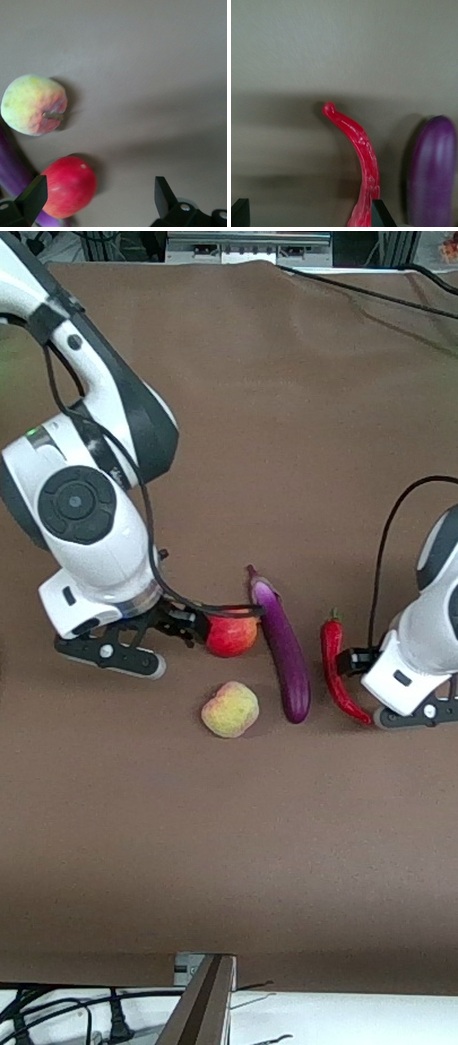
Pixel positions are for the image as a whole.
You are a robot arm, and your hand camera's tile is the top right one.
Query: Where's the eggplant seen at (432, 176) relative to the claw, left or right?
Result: My answer: right.
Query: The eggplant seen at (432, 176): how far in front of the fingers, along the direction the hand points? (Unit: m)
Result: Approximately 0.019 m.
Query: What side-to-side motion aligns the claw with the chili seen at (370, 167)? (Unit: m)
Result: 0.052 m right.
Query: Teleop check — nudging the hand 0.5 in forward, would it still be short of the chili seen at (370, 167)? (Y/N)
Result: Y
